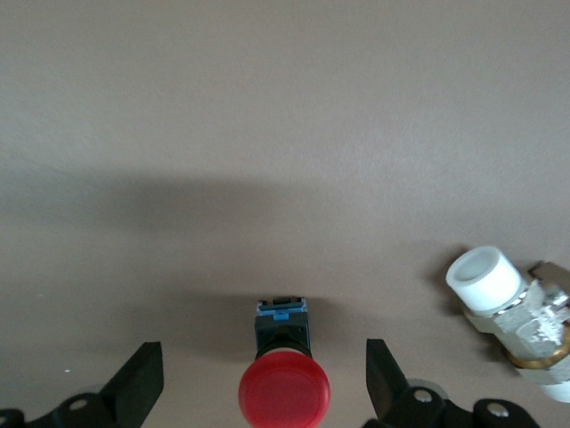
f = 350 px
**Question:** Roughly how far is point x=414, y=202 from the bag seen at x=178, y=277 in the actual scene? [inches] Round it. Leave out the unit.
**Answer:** Can't see any bag

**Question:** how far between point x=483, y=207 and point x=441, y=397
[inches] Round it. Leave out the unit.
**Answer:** 6

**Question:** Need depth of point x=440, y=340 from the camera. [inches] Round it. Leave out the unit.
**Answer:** 9

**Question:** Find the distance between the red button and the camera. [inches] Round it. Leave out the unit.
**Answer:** 6

